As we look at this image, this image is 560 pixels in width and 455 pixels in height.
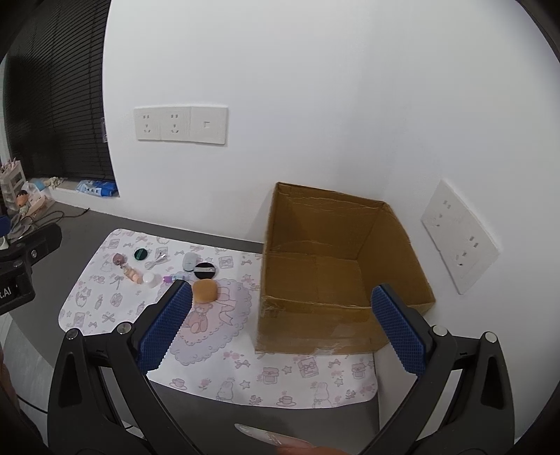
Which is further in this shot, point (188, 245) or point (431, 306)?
point (188, 245)

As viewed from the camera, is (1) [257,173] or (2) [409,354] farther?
(1) [257,173]

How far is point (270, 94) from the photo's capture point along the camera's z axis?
15.04 inches

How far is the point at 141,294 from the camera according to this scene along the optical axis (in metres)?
0.43

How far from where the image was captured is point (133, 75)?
1.103 ft

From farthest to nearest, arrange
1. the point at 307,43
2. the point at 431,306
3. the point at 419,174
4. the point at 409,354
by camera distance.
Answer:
1. the point at 419,174
2. the point at 307,43
3. the point at 431,306
4. the point at 409,354

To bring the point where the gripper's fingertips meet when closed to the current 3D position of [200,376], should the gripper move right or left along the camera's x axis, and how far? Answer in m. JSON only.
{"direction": "left", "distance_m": 0.157}

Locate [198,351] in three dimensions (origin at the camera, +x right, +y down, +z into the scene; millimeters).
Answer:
(-169, 266, 361)

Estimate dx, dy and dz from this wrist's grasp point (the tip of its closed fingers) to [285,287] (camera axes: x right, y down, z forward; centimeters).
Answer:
(1.0, 12.4, 37.8)

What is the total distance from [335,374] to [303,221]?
1.219 ft

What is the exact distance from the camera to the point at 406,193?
40.5cm

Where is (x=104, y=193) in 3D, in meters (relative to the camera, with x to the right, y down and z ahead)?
(-0.597, -0.094, 0.545)

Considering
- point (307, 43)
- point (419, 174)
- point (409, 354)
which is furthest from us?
point (419, 174)

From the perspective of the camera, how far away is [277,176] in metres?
0.50

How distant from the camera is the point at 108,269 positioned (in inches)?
17.88

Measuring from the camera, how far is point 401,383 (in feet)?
0.90

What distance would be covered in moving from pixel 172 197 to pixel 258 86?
381 mm

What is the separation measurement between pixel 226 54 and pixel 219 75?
0.05 metres

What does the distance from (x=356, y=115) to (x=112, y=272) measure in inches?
28.43

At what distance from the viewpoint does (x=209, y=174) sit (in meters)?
0.51

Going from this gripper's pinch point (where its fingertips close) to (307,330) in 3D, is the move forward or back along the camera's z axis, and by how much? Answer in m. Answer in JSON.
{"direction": "forward", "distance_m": 0.164}

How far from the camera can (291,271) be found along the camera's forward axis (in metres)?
0.55

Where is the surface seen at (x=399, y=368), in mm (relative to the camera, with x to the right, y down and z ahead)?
(226, 282, 296)

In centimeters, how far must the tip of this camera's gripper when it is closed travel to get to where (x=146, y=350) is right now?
8.8

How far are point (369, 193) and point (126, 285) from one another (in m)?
0.67

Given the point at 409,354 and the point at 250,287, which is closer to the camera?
the point at 409,354
